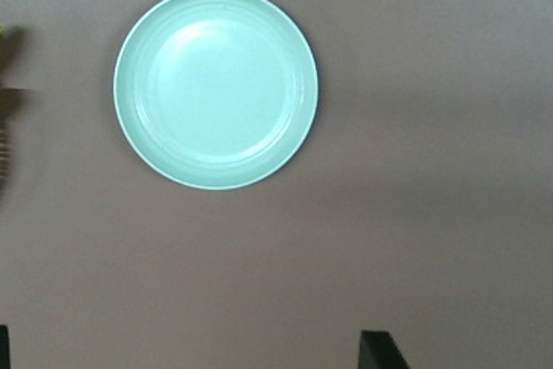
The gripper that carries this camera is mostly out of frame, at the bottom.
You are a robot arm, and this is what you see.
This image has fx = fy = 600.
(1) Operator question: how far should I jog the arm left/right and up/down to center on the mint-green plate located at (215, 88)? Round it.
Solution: Right: 0 inches and up: 3 inches.
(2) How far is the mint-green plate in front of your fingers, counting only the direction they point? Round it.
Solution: About 17 inches.
